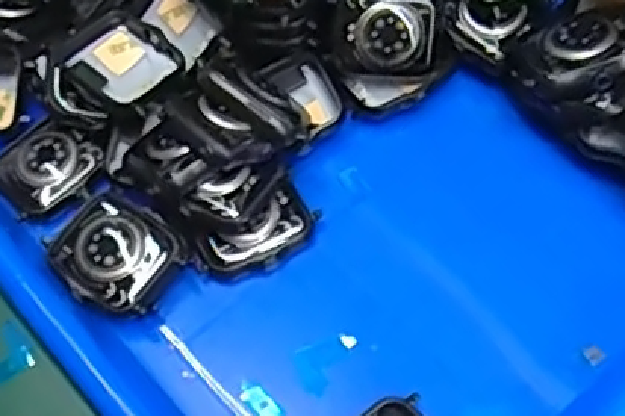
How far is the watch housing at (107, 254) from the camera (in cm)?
31.6
